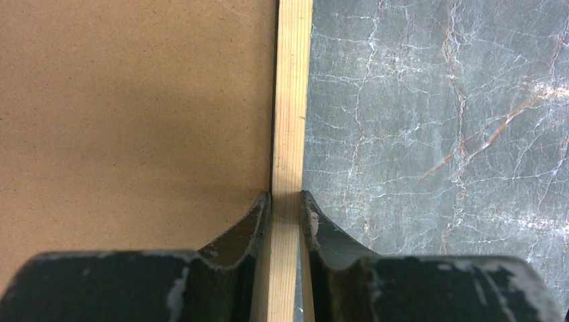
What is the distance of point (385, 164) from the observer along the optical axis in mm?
160

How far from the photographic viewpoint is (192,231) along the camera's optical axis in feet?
0.507

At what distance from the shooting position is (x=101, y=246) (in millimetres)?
154

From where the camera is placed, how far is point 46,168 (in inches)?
5.66

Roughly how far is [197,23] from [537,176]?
201mm

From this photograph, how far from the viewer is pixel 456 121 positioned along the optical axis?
0.513 feet

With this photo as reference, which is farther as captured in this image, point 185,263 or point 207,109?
point 207,109

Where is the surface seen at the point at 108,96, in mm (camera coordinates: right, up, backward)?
(-87, 31, -138)

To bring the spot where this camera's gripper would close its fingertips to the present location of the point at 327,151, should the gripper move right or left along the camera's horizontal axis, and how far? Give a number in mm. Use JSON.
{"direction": "right", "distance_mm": 23}

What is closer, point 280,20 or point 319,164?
point 280,20

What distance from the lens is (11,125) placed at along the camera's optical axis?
139 mm

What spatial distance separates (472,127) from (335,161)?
7.7 centimetres

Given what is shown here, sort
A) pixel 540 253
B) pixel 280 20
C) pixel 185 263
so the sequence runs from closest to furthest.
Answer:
pixel 185 263, pixel 280 20, pixel 540 253

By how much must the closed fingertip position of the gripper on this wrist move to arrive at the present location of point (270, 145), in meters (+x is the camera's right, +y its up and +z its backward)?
(-0.008, 0.027, 0.003)

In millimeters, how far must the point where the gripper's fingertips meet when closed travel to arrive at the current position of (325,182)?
26

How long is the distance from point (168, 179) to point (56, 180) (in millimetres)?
56

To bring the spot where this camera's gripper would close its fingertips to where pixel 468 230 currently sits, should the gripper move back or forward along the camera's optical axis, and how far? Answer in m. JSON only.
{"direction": "forward", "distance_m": 0.021}

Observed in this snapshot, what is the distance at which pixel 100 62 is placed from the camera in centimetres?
13.4

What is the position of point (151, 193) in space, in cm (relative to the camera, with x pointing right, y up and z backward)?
(-7.1, -1.6, -14.9)

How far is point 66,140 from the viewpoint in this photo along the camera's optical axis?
0.464 feet

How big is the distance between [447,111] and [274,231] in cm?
11.2

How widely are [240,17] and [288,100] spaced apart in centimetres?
4.4

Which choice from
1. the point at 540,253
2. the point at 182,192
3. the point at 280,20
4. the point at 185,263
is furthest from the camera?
the point at 540,253

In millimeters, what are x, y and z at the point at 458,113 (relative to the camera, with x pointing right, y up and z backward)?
(91, 26, -155)

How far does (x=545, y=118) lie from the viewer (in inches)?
6.19

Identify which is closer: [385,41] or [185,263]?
[185,263]

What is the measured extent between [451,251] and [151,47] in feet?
0.647
